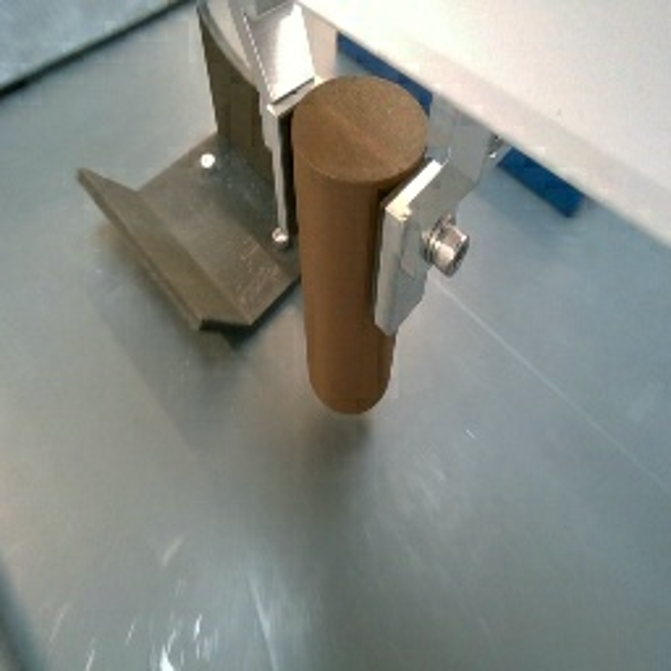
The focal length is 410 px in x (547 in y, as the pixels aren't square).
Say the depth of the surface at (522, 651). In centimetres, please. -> 17.5
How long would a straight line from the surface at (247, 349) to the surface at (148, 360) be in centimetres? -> 5.6
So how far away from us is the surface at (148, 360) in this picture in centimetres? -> 23.1
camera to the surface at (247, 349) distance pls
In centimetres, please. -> 23.5
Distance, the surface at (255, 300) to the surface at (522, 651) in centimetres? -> 18.6
